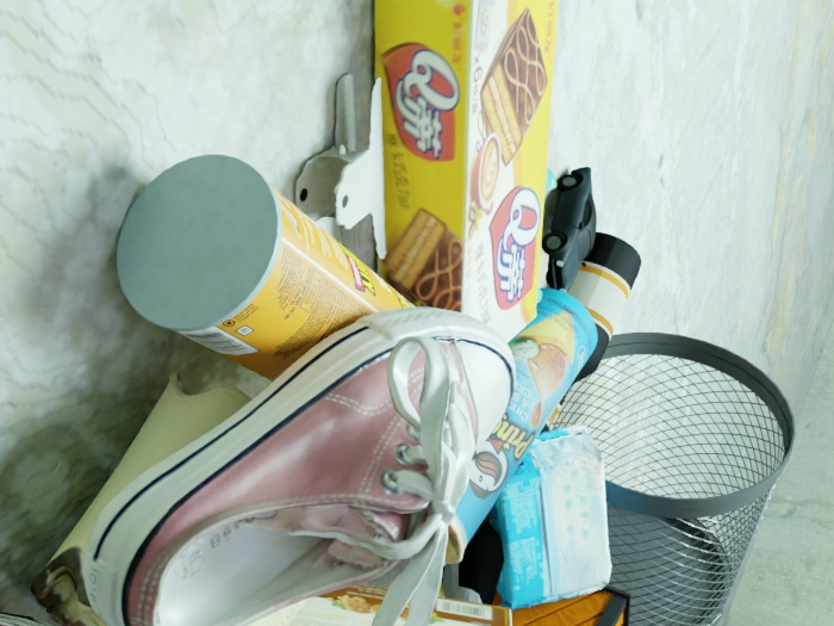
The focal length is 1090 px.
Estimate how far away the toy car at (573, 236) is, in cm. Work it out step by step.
Edges: (571, 171), (566, 290)
Physical size across the view ≈ 9.3 cm
Apparent size = √((571 - 566)² + (290 - 171)²) = 119 px
Distance from the camera = focal length · physical size / apparent size = 1090 · 9.3 / 119 = 85.2 cm
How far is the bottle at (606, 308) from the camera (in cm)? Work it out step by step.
Edges: (637, 251), (585, 369)
Physical size across the view ≈ 10.7 cm
Apparent size = √((637 - 585)² + (369 - 251)²) = 129 px
Distance from the camera = focal length · physical size / apparent size = 1090 · 10.7 / 129 = 90.4 cm
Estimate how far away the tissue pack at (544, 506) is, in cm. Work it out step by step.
Edges: (553, 428), (553, 602)
Physical size across the view ≈ 13.6 cm
Apparent size = 602 - 428 = 174 px
Distance from the camera = focal length · physical size / apparent size = 1090 · 13.6 / 174 = 85.2 cm
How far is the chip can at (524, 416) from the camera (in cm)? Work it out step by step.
Edges: (593, 318), (447, 555)
Physical size across the view ≈ 19.8 cm
Apparent size = √((593 - 447)² + (555 - 318)²) = 278 px
Distance from the camera = focal length · physical size / apparent size = 1090 · 19.8 / 278 = 77.6 cm
